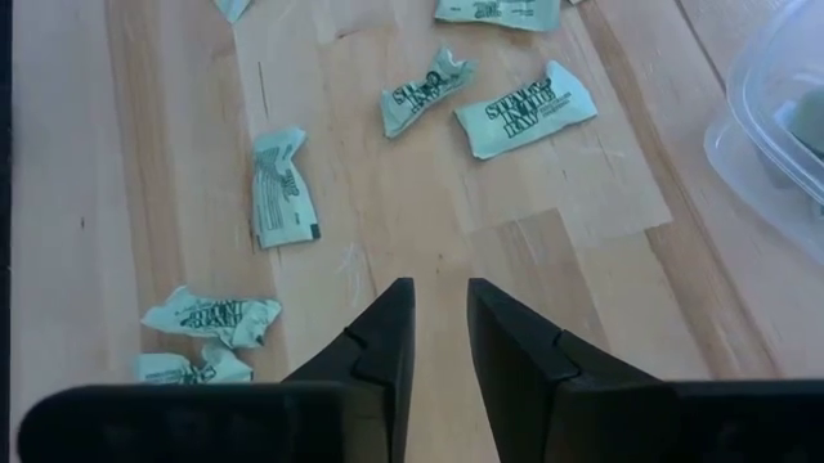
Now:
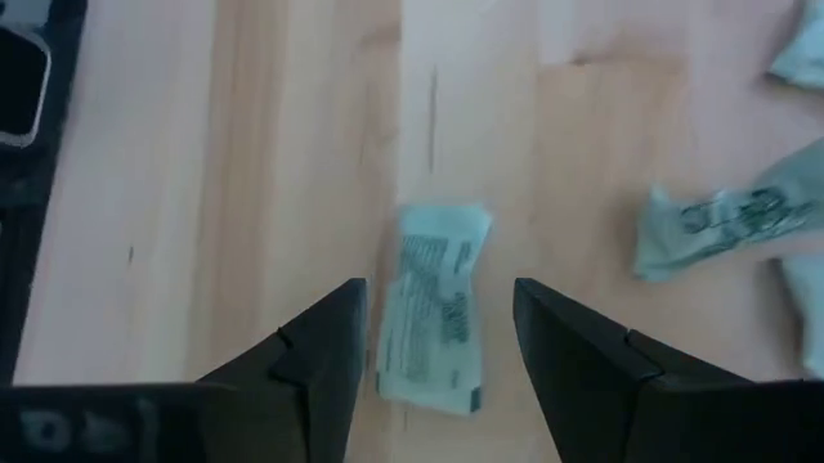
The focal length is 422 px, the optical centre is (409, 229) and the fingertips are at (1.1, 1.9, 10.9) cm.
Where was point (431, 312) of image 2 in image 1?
[275, 186]
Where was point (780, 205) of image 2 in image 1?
[439, 80]
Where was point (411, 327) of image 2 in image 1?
[267, 199]
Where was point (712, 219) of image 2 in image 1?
[406, 93]
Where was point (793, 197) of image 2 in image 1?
[441, 74]
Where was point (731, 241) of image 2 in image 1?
[420, 102]
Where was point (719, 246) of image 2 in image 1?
[415, 107]
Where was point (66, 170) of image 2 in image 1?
[21, 184]
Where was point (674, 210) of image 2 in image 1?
[390, 95]
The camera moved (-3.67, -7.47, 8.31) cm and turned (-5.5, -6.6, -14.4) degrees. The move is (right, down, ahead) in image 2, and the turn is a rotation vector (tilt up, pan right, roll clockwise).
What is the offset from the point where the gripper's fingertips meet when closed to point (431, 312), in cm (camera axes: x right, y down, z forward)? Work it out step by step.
In image 1: (275, 186)
Lens distortion: small
Without the rotation = (275, 186) rotated by (5.5, 6.6, 14.4) degrees = (344, 121)
Disparity in y = 121 − 312 = -191 px
Pixels from centre = 121 − 229 = -108 px
Depth = (focal length × move down − pixels from centre × move ahead) / disparity = (422 × (-7.47) − (-108) × 8.31) / (-191) = (-3152.34 − (-897.48)) / (-191) = -2254.86 / (-191) = 11.8 cm
Right of the camera = (x − centre x) × depth / focal length = (431 − 409) × 11.8 / 422 = 0.6 cm
Down from the camera = (y − centre y) × depth / focal length = (312 − 229) × 11.8 / 422 = 2.3 cm
From the fingertips = (right, down, depth) − fingertips = (0.6, 2.3, 11.8) − (1.1, 1.9, 10.9) = (-0.5, 0.4, 0.9) cm
Between the fingers? maybe
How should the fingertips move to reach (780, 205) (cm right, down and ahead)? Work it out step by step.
In image 1: (439, 80)
Lens distortion: small
Without the rotation = (439, 80) rotated by (5.5, 6.6, 14.4) degrees = (534, 49)
Disparity in x = 534 − 780 = -246 px
Pixels from centre = 534 − 409 = 125 px
Depth = (focal length × move right − pixels from centre × move ahead) / disparity = (422 × (-3.67) − 125 × 8.31) / (-246) = (-1548.74 − 1038.75) / (-246) = -2587.49 / (-246) = 10.5 cm
Right of the camera ≈ 9.4 cm
Down from the camera ≈ -0.6 cm
From the fingertips = (right, down, depth) − fingertips = (9.4, -0.6, 10.5) − (1.1, 1.9, 10.9) = (8.3, -2.5, -0.4) cm
Between the fingers? no
